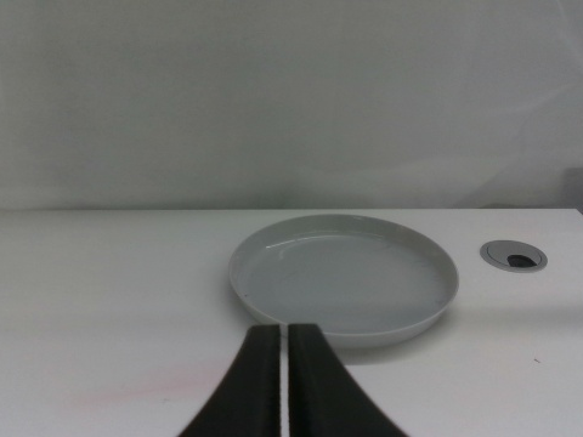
[request] Suppose the small round grey grommet located at [513, 254] gets bumped leftward in the photo. Does that move it toward the centre?
A) no B) yes
[reply] B)
[request] Viewing the camera frame correctly, on which side of the gripper is the small round grey grommet located at [513, 254], right or left?
A) left B) right
[reply] B)
